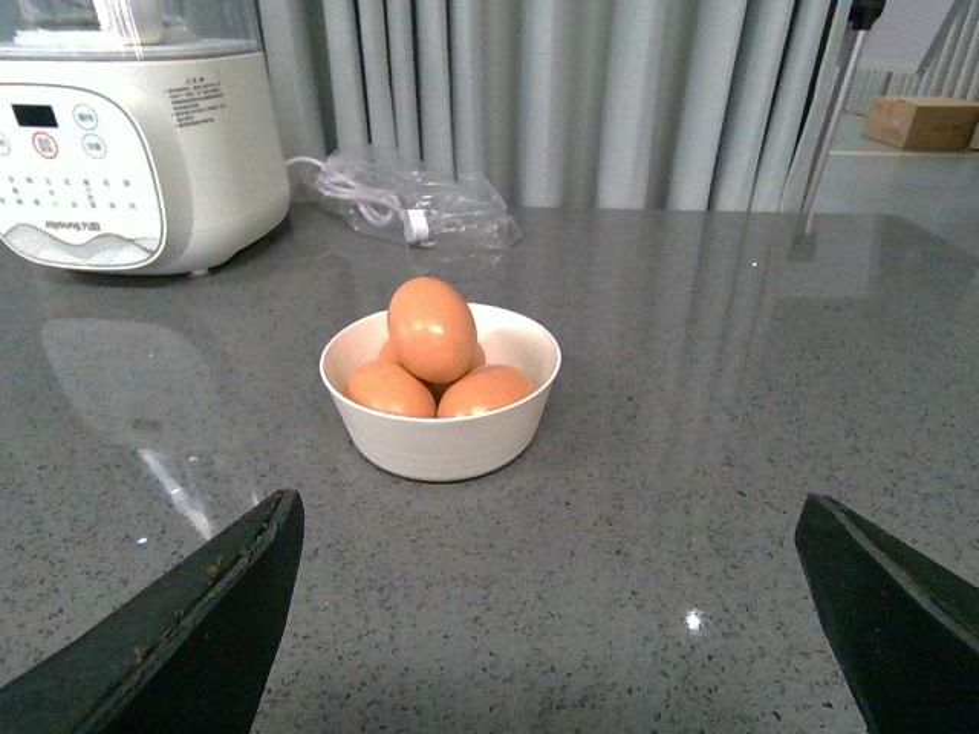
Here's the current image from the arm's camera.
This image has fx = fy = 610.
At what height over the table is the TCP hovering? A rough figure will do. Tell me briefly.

The tips are 13 cm up.

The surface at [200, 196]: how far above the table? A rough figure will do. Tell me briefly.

It's 7 cm up.

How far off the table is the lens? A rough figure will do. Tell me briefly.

It's 20 cm up.

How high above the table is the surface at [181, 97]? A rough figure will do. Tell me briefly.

It's 14 cm up.

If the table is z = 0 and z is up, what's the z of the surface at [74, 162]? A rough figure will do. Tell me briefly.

It's 10 cm up.

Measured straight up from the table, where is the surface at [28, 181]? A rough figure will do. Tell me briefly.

It's 9 cm up.

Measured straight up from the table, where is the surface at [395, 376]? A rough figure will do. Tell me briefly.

Its height is 4 cm.

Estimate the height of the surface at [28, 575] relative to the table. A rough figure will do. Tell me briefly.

Its height is 0 cm.

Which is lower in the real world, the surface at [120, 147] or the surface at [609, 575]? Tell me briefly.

The surface at [609, 575] is lower.

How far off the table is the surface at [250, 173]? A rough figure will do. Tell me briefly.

Its height is 8 cm.

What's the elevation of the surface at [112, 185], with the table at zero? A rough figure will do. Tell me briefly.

Its height is 9 cm.

